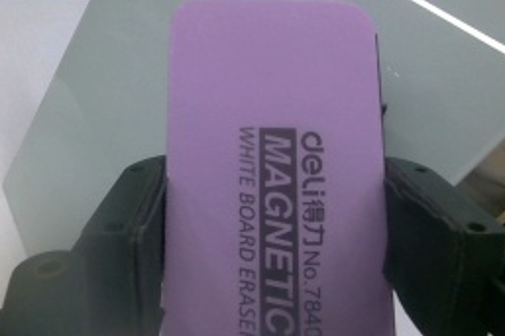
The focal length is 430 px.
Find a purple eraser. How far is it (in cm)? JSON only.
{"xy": [280, 319], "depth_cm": 7.8}
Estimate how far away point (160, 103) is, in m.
0.203
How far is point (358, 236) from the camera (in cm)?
8.2
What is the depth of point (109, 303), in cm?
6.9
